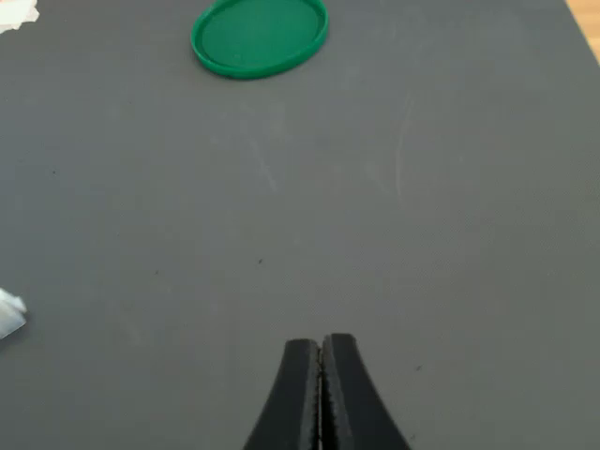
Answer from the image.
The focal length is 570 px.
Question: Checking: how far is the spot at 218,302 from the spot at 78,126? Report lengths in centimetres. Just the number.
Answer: 16.4

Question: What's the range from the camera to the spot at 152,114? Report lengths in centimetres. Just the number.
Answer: 34.5

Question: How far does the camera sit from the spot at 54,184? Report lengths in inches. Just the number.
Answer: 12.6

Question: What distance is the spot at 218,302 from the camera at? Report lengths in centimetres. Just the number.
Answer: 25.8

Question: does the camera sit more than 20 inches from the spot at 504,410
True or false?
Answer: false

